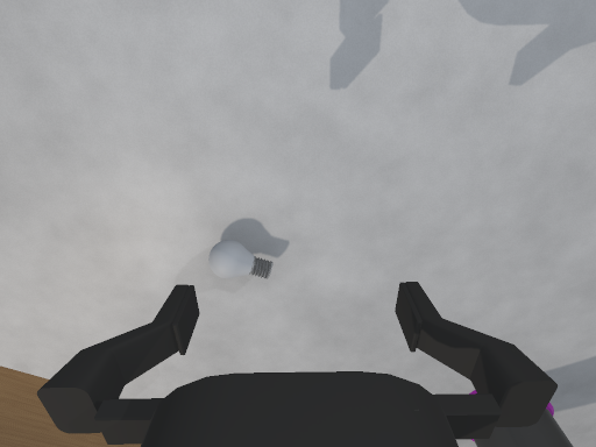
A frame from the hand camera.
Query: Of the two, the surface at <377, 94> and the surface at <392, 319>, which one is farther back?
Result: The surface at <392, 319> is further away.
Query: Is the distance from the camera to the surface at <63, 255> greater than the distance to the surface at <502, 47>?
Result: yes
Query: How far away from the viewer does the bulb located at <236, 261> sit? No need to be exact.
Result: Close to 22 cm.
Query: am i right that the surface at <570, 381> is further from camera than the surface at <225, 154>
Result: yes
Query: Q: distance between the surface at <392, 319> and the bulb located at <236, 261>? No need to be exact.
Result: Somewhere around 15 cm.
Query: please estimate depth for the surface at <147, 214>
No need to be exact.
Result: Its depth is about 23 cm.
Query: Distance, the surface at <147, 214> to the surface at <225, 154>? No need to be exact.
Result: Approximately 7 cm.
